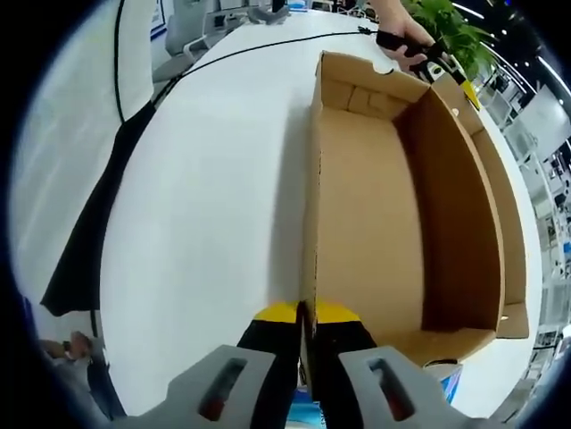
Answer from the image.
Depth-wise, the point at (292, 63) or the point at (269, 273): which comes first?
the point at (269, 273)
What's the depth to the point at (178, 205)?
0.169 meters
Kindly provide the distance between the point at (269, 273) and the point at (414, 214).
0.169 meters
